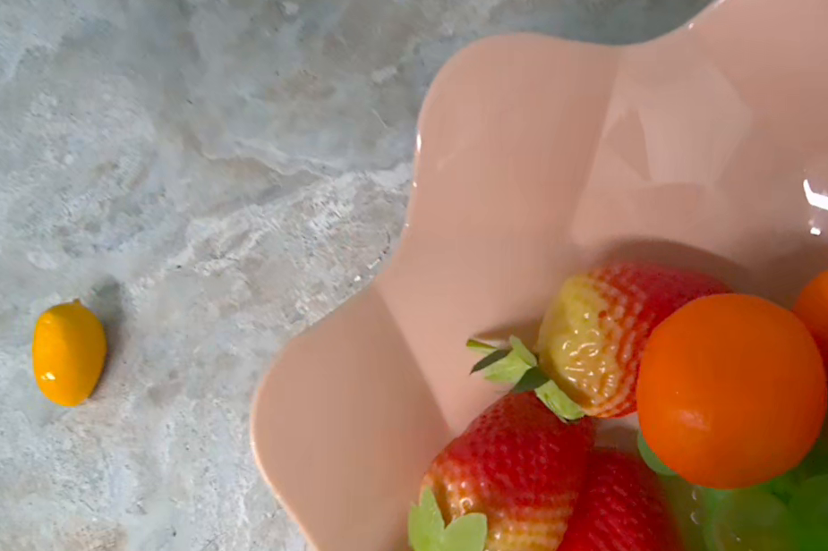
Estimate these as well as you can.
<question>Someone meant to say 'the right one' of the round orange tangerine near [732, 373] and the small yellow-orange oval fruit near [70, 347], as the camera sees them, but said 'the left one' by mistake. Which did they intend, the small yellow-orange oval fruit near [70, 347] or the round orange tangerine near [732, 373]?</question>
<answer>The round orange tangerine.</answer>
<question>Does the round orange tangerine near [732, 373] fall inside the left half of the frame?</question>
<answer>No.</answer>
